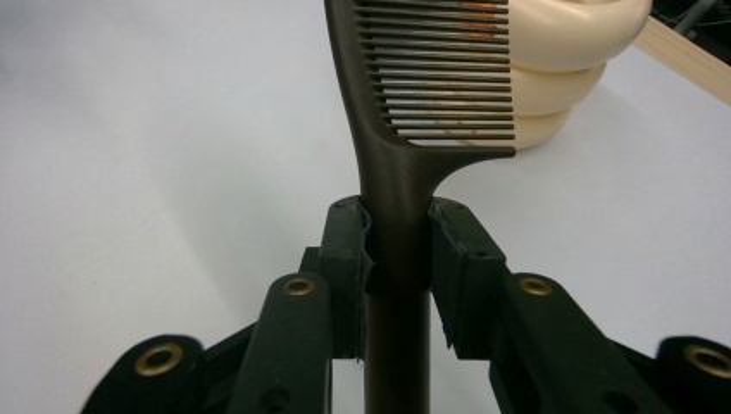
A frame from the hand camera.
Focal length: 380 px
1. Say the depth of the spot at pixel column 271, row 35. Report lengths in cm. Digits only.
28.6
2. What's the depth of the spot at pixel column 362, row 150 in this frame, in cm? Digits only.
9.2
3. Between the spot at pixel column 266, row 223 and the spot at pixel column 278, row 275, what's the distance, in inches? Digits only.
1.2
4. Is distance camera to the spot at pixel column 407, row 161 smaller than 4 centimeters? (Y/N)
N.
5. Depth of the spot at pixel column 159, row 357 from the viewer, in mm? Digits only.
58
